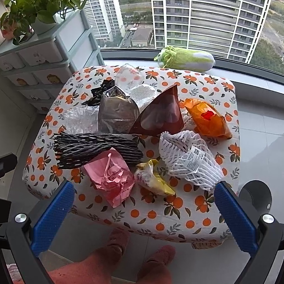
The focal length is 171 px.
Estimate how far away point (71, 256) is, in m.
0.85
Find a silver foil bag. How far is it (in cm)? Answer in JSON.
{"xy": [116, 113], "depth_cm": 44.0}
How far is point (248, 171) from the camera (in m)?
0.99
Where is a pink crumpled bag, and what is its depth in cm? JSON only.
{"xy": [112, 176], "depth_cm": 36.5}
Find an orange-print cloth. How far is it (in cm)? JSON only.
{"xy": [199, 212], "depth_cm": 36.6}
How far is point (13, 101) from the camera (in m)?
1.06
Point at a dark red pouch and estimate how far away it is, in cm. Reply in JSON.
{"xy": [160, 115], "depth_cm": 40.6}
